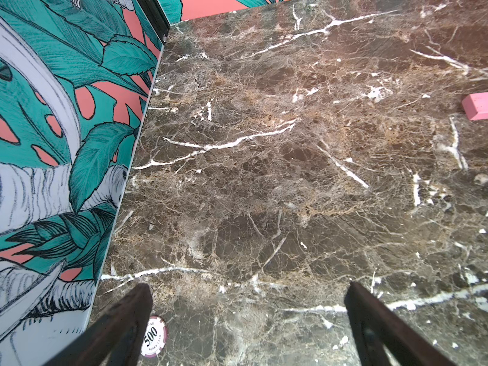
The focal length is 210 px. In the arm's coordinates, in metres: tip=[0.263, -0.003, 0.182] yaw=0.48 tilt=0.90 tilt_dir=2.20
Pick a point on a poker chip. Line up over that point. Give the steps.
Poker chip: pixel (155, 334)
Where the gripper would land: (274, 282)
Error right in the image ~ -0.149 m
Error up in the image ~ -0.054 m
Image right, in the arm's axes = (cos(yaw), sin(yaw)) = (cos(0.48), sin(0.48)) = (0.887, 0.462)
Image up, in the arm's axes = (-sin(yaw), cos(yaw)) = (-0.462, 0.887)
Move = error right * image right + error up * image up = -0.149 * (0.887, 0.462) + (-0.054) * (-0.462, 0.887) = (-0.107, -0.117) m
Goal = tip + move = (0.263, -0.003) + (-0.107, -0.117) = (0.156, -0.120) m
Length of the move = sqrt((-0.107)**2 + (-0.117)**2) = 0.159 m
Lined up before the move (within 0.02 m)? 0.159 >= 0.02, so no
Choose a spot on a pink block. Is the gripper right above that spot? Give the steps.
Pink block: pixel (485, 102)
Where the gripper would land: (274, 282)
Error right in the image ~ 0.275 m
Error up in the image ~ 0.192 m
Image right, in the arm's axes = (cos(yaw), sin(yaw)) = (cos(0.48), sin(0.48)) = (0.887, 0.462)
Image up, in the arm's axes = (-sin(yaw), cos(yaw)) = (-0.462, 0.887)
Move = error right * image right + error up * image up = 0.275 * (0.887, 0.462) + 0.192 * (-0.462, 0.887) = (0.155, 0.297) m
Goal = tip + move = (0.263, -0.003) + (0.155, 0.297) = (0.418, 0.294) m
Length of the move = sqrt(0.155**2 + 0.297**2) = 0.335 m
Lined up (within 0.02 m)? 0.335 >= 0.02, so no
